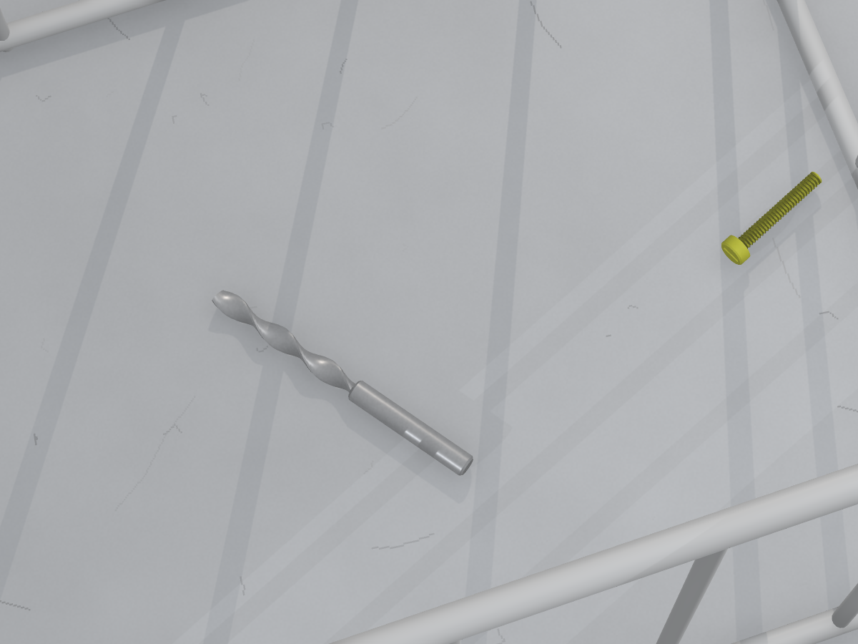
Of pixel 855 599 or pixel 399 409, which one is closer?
pixel 855 599

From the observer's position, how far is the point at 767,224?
1.988ft

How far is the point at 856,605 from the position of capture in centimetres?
54.4

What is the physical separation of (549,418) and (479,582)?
1.81 inches

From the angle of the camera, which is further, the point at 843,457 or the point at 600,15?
the point at 600,15

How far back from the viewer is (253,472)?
592mm

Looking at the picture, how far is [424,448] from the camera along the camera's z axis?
0.589 meters

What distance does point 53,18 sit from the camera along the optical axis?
24.52 inches

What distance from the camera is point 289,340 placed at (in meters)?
0.597

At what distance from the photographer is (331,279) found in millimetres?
608

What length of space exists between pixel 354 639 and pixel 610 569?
0.149 ft

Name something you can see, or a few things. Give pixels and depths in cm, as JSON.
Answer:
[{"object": "bolt", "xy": [767, 221], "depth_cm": 60.6}]

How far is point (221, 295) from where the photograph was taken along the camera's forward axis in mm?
602

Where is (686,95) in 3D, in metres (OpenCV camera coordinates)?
(0.069, -0.060, 0.623)

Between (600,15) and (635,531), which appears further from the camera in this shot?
(600,15)

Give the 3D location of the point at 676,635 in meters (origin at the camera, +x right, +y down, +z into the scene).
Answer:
(0.052, 0.066, 0.490)

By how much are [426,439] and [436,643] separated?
191 millimetres

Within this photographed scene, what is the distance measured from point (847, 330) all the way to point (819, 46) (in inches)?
3.02
